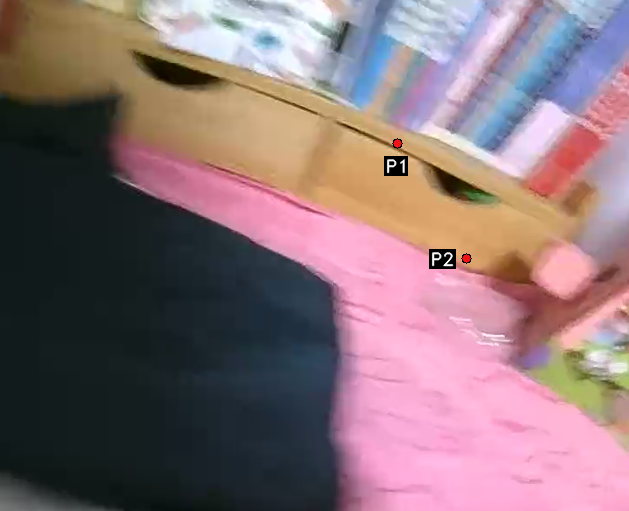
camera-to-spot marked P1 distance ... 19.9 inches
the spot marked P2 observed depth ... 21.8 inches
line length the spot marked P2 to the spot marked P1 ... 4.7 inches
